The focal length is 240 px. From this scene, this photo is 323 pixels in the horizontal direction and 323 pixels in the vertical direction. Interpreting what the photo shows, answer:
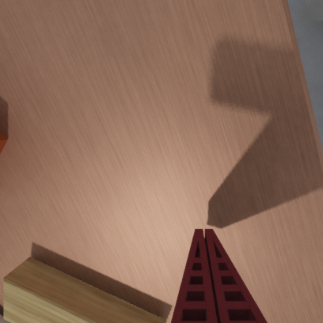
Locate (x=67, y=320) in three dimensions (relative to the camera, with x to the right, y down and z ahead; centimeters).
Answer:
(-5.0, 8.6, 13.1)

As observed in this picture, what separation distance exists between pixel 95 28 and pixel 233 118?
65mm

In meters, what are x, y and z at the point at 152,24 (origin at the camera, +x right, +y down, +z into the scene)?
(-0.003, -0.051, 0.092)

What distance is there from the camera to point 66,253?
0.14 metres

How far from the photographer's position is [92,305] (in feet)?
0.44

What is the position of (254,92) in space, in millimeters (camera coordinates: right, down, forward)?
(35, -26, 87)

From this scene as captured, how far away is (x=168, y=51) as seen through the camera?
3.66 inches

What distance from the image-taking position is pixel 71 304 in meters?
0.13

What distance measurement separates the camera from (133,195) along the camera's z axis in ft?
0.39

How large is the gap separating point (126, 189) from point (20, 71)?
73mm

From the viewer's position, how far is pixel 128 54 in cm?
9.8

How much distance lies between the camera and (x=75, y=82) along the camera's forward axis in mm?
109

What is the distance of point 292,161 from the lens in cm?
9.0

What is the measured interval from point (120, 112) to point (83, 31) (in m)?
0.04

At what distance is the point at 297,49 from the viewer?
80mm
